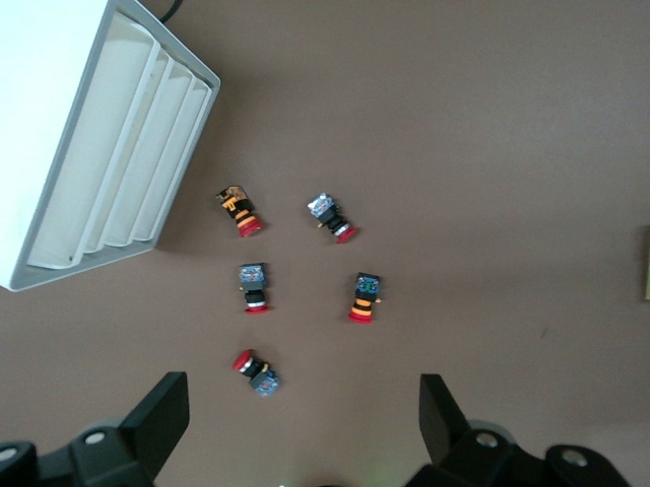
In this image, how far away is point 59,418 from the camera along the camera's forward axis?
0.68m

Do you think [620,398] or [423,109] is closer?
[423,109]

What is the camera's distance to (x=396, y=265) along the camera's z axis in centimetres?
62.7

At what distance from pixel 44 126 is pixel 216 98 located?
0.968 ft

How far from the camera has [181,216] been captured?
624mm

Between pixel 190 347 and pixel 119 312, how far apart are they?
13.0 cm

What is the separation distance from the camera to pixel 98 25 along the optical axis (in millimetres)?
322

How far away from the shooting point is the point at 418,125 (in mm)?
596

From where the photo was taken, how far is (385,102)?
0.59 meters

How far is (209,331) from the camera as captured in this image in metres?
0.65

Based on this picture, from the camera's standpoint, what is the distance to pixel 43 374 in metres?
0.67

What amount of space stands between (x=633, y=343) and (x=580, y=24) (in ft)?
1.66

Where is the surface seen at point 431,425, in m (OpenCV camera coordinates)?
(0.036, 0.062, 0.136)

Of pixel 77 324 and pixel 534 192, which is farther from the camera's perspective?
pixel 77 324

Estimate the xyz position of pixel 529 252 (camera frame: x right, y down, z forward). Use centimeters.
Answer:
(31.9, 0.7, 62.0)

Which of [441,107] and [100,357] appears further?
[100,357]

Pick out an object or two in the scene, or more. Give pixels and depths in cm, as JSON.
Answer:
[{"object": "red push buttons", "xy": [254, 373], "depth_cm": 64.3}]

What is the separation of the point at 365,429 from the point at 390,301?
23.0 centimetres
